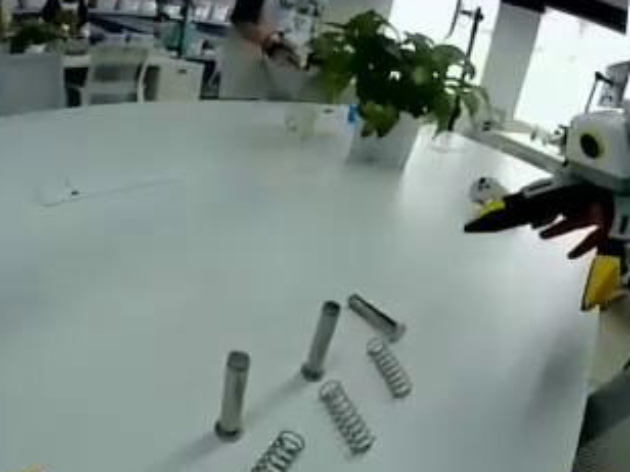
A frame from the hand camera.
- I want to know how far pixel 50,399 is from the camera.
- 8.3 inches
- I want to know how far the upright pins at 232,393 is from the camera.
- 8.2 inches
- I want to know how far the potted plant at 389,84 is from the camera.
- 33.6 inches
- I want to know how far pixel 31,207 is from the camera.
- 17.0 inches
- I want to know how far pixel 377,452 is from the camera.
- 9.3 inches
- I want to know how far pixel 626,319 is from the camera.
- 95.3 inches
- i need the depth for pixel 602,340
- 82.8 inches
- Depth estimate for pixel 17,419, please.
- 7.4 inches
